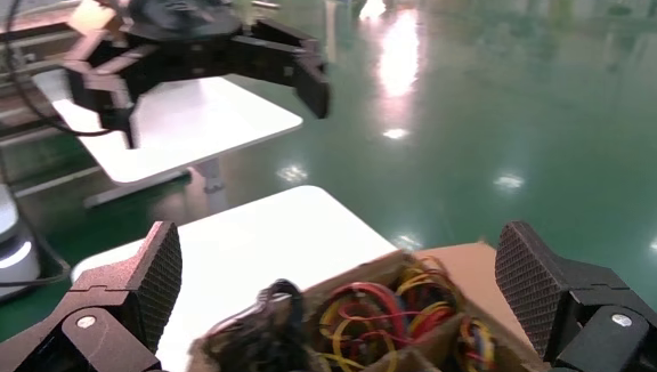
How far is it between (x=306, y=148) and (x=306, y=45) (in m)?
2.342

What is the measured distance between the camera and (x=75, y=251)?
1901 mm

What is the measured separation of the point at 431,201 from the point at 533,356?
5.952 ft

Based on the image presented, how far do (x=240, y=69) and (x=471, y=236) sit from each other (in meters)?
1.824

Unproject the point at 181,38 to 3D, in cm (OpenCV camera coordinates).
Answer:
(-8.9, -8.9, 30.0)

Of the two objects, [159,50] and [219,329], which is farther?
[219,329]

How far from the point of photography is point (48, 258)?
183.4 cm

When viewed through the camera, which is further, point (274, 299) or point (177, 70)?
point (274, 299)

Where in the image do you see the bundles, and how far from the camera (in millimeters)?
(367, 316), 468 millimeters

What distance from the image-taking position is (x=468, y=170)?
2436mm

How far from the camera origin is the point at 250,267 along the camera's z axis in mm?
907

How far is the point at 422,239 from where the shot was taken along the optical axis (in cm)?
200.7

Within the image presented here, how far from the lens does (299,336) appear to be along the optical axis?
45.0 centimetres

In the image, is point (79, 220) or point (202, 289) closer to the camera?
point (202, 289)

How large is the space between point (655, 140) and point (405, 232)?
1.540 metres

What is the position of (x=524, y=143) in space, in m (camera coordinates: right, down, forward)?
(1.017, -0.220, 2.657)

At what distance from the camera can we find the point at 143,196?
88.71 inches

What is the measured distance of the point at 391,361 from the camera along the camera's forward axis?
43.2 centimetres
